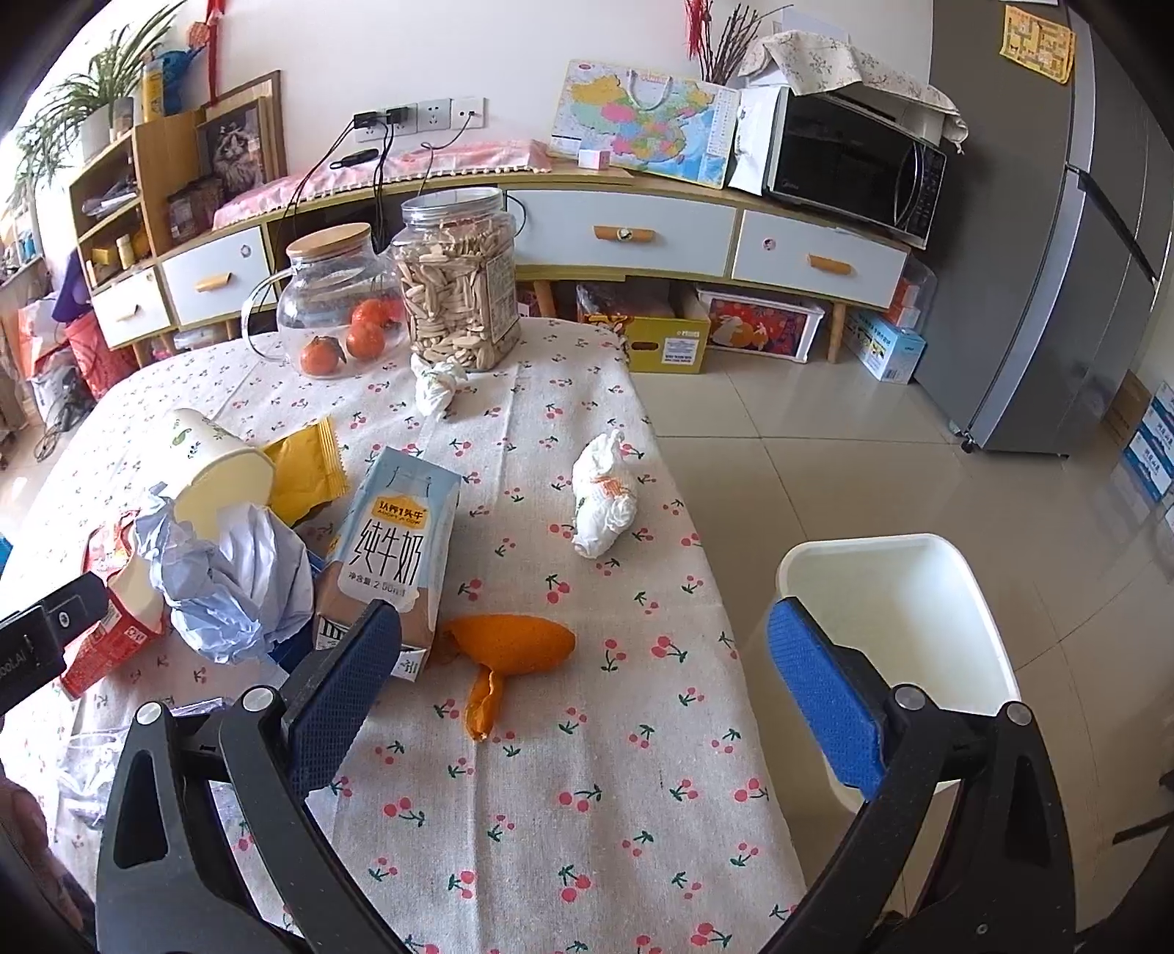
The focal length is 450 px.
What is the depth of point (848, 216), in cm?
79.1
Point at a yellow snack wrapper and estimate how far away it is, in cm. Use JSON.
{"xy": [307, 465], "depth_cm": 21.7}
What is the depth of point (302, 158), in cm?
79.5
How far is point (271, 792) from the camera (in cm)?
4.1
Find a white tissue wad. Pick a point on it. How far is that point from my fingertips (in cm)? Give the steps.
Where the fingertips would meet: pixel (591, 603), depth ≈ 12.9 cm
White tissue wad: pixel (601, 478), depth ≈ 26.6 cm
Ahead = object depth − fingertip depth = 26.6 − 12.9 = 13.7 cm
Right of the fingertips ≈ 0.7 cm
Down from the fingertips ≈ -3.7 cm
Total distance = √(ahead² + right² + down²) = √(13.7² + 0.7² + (-3.7)²) = 14.2 cm
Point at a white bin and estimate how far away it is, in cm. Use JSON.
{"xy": [902, 601], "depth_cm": 37.2}
